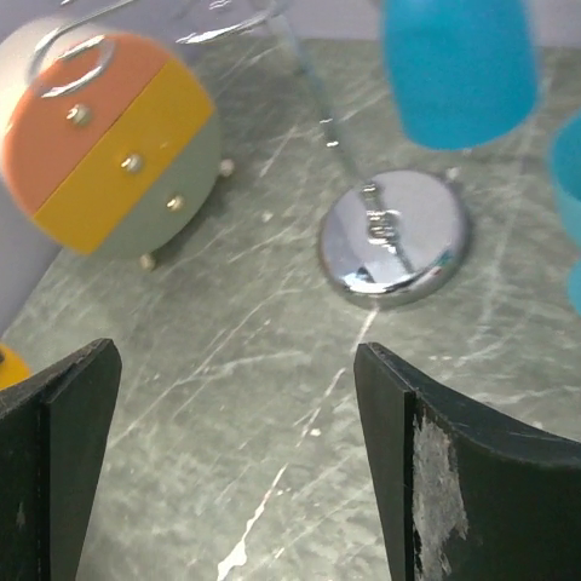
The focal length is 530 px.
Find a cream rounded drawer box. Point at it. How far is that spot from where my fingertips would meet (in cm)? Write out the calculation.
Where the fingertips would meet: at (236, 354), depth: about 14.9 cm
Cream rounded drawer box: at (95, 121), depth: about 51.6 cm
Ahead = object depth - fingertip depth = 51.6 - 14.9 = 36.7 cm
Right of the fingertips: about -15.3 cm
Down from the fingertips: about -18.3 cm
Straight-line distance = sqrt(ahead^2 + right^2 + down^2) = sqrt(36.7^2 + (-15.3)^2 + (-18.3)^2) = 43.8 cm
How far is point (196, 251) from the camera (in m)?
0.645
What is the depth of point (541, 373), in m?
0.398
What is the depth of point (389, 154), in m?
0.566
